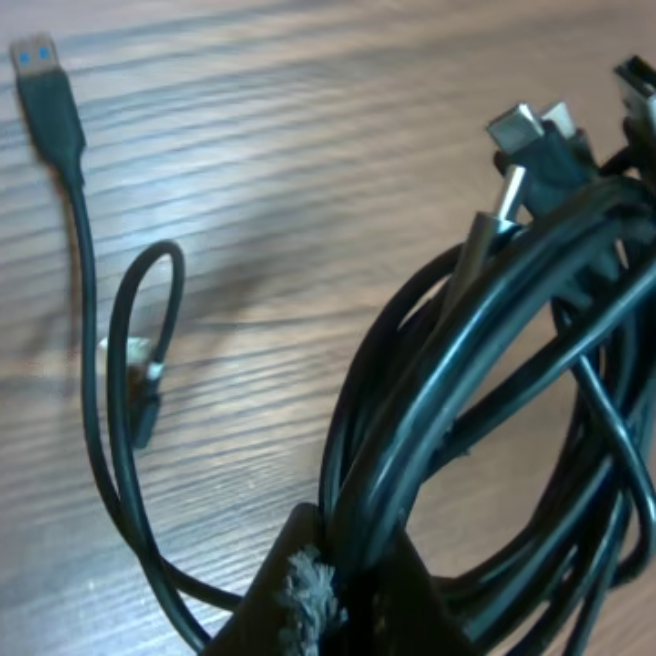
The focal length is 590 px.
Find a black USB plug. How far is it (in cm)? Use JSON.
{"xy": [41, 79], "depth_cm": 18.9}
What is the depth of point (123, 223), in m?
0.203
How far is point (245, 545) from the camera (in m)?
0.230
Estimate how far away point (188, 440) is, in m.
0.218
